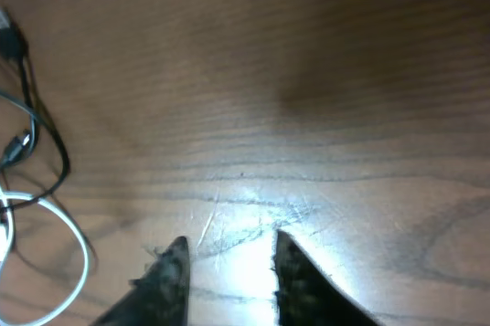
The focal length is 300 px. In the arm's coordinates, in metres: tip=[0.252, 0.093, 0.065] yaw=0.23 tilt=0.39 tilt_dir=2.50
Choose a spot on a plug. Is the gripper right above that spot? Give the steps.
Plug: at (6, 36)
Where the gripper would land: (260, 205)
Error right in the image ≈ -0.159 m
Error up in the image ≈ 0.100 m
Image right, in the arm's axes = (cos(yaw), sin(yaw)) = (cos(0.23), sin(0.23)) = (0.974, 0.228)
Image up, in the arm's axes = (-sin(yaw), cos(yaw)) = (-0.228, 0.974)
Move = error right · image right + error up · image up = -0.159 · (0.974, 0.228) + 0.100 · (-0.228, 0.974) = (-0.178, 0.061) m
Goal = tip + move = (0.252, 0.093) + (-0.178, 0.061) = (0.074, 0.154) m
Length of the move = √((-0.178)² + 0.061²) = 0.188 m
Lined up (within 0.02 m)? 0.188 ≥ 0.02, so no
